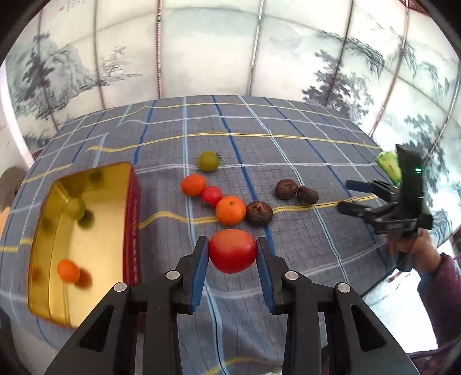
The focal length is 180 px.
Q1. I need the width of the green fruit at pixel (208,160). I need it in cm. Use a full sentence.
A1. Edge to edge, the green fruit at pixel (208,160) spans 4.1 cm.

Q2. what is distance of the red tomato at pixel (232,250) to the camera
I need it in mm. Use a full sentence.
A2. The depth of the red tomato at pixel (232,250) is 107 mm.

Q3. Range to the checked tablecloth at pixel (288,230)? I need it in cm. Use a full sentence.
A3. In camera coordinates, the checked tablecloth at pixel (288,230) has a depth of 24.6 cm.

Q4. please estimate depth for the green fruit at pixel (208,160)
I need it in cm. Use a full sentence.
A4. Looking through the camera, the green fruit at pixel (208,160) is about 28.8 cm away.

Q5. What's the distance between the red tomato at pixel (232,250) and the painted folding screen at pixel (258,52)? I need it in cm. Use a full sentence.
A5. Measured point to point, the red tomato at pixel (232,250) and the painted folding screen at pixel (258,52) are 100.1 cm apart.

